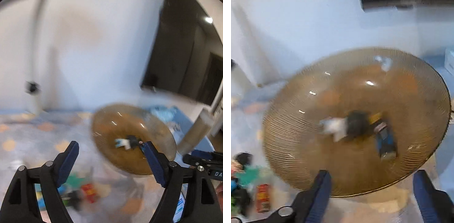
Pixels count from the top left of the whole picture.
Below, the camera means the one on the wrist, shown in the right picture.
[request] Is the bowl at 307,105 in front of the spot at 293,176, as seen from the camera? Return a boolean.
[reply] false
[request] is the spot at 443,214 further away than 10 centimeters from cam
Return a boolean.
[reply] false
